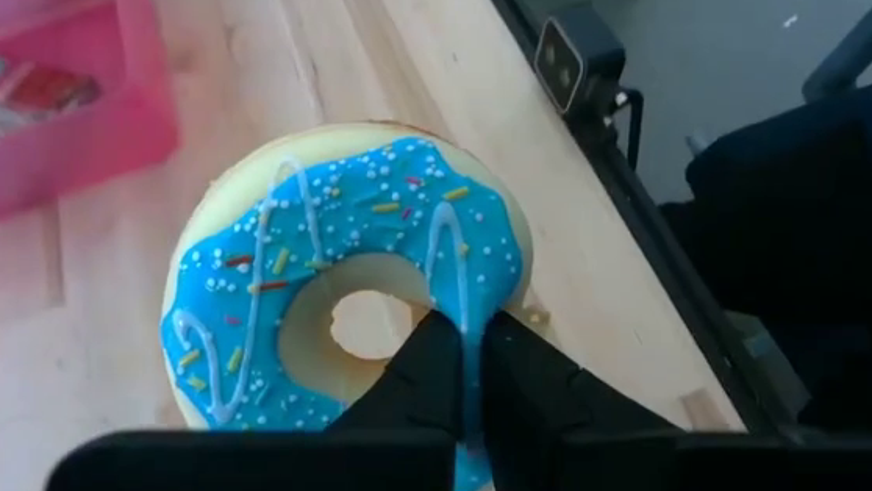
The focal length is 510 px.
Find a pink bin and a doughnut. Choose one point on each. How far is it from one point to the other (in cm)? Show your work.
Pink bin: at (50, 5), depth ≈ 38.0 cm
Doughnut: at (360, 207), depth ≈ 9.5 cm
Offset across the image ≈ 31.8 cm
Depth offset = 38.0 − 9.5 = 28.5 cm
Total distance = √(offset across the image² + depth offset²) = √(31.8² + 28.5²) = 42.7 cm
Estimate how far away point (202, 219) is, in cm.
9.8
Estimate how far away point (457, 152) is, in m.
0.10
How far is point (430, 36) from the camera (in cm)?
34.7
